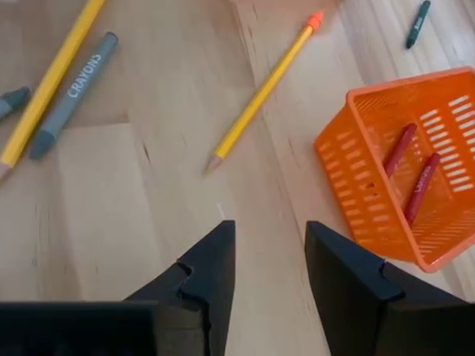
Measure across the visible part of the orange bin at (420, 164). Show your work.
True size ≈ 11.2 cm
Opposite edges: (381, 84), (462, 251)
Size in the image = √((462 - 381)² + (251 - 84)²) = 186 px
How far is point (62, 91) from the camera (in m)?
0.181
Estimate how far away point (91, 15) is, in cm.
19.4
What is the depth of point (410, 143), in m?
0.286
